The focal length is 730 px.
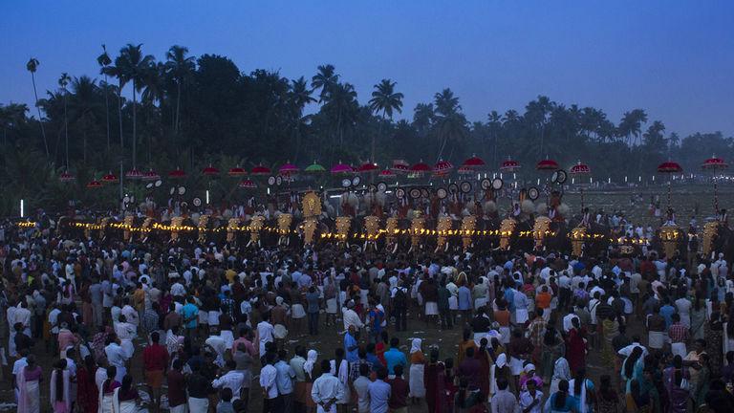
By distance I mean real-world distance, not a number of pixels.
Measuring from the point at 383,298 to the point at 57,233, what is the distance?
26.0 m

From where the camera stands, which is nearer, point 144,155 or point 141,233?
point 141,233

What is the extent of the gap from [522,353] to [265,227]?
21.2 metres

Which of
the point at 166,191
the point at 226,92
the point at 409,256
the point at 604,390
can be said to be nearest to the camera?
the point at 604,390

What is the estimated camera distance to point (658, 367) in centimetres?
1085

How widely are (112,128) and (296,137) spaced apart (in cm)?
1796

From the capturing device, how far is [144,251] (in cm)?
2648

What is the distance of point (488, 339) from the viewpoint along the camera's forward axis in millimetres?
12234

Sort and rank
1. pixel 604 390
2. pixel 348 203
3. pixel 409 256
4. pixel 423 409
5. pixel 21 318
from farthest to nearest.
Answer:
pixel 348 203 → pixel 409 256 → pixel 21 318 → pixel 423 409 → pixel 604 390

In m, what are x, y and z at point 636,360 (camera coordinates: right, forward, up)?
(4.01, 10.94, -2.30)

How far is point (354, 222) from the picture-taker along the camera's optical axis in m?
30.4

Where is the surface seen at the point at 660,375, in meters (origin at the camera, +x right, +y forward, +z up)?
(4.08, 10.18, -2.34)

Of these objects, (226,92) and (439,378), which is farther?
(226,92)

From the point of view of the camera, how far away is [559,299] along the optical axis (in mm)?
18109

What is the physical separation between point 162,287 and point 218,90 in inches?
2075

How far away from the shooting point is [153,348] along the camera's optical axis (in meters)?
12.6

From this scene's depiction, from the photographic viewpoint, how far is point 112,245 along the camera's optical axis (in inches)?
1131

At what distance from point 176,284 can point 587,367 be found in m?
9.45

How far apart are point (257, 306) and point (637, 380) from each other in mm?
8124

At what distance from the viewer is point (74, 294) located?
67.8 feet

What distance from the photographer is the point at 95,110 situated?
228ft

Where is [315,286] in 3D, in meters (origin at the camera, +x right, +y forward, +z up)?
(-1.26, 18.05, -1.96)

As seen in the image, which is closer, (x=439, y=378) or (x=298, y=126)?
(x=439, y=378)
